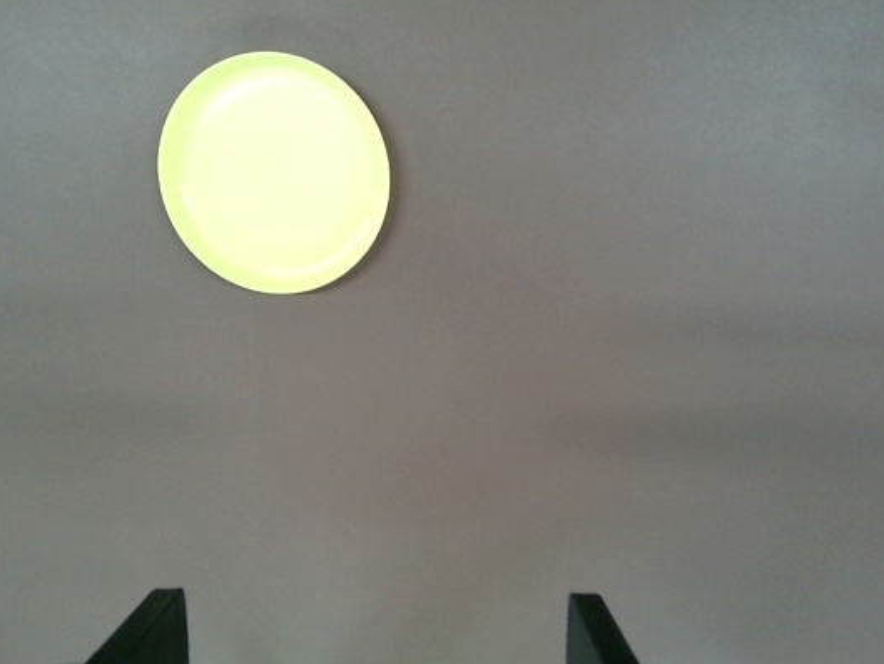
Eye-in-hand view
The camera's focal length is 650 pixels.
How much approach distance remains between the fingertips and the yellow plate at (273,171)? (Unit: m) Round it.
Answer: roughly 0.39m
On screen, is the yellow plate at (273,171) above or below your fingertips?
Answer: above
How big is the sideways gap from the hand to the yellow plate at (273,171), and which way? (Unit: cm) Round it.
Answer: 11cm left
